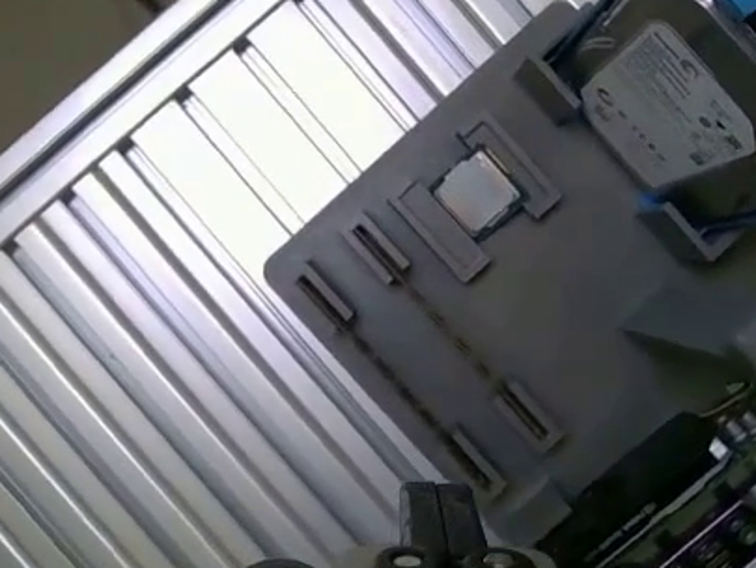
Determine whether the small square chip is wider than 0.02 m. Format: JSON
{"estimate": true}
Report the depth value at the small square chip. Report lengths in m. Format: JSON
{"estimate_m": 0.361}
